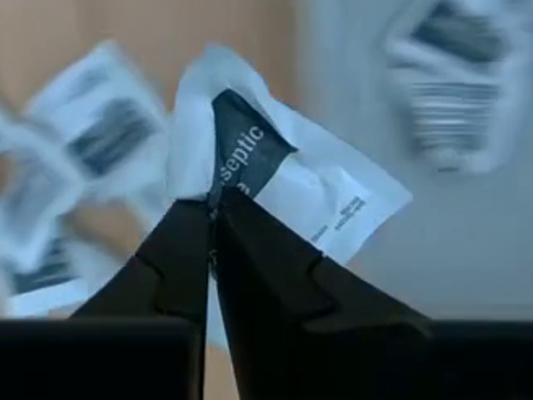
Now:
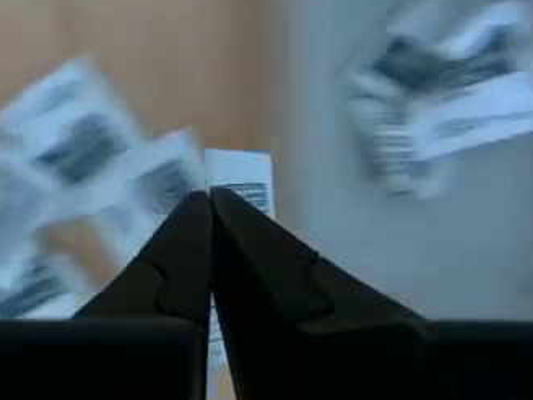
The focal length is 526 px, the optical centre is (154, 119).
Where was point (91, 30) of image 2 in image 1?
[116, 14]
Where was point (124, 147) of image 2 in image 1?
[154, 129]
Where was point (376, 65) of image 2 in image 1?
[416, 32]
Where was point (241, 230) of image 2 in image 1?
on the gripper
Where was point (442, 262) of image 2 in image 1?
[500, 241]
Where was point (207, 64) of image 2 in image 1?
[234, 42]
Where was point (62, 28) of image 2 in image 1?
[88, 14]
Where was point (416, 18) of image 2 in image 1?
out of view
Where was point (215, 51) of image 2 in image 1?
[241, 28]
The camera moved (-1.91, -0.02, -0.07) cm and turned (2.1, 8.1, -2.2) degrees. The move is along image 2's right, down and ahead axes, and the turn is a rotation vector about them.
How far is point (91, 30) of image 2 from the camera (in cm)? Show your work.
Same point in image 1: (116, 14)
Lens distortion: small
Corrected for the turn = (116, 14) rotated by (-2.1, -8.1, 2.2) degrees = (44, 29)
Parallax in x = 44 − 91 = -47 px
Pixels from centre = 44 − 154 = -110 px
Depth = (focal length × move right − pixels from centre × move ahead) / parallax = (526 × (-1.91) − (-110) × (-0.07)) / (-47) = (-1004.66 − 7.7) / (-47) = -1012.36 / (-47) = 21.5 cm
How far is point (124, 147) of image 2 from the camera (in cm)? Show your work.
Same point in image 1: (154, 129)
Lens distortion: small
Corrected for the turn = (154, 129) rotated by (-2.1, -8.1, 2.2) degrees = (78, 147)
Parallax in x = 78 − 124 = -46 px
Pixels from centre = 78 − 154 = -76 px
Depth = (focal length × move right − pixels from centre × move ahead) / parallax = (526 × (-1.91) − (-76) × (-0.07)) / (-46) = (-1004.66 − 5.32) / (-46) = -1009.98 / (-46) = 22.0 cm
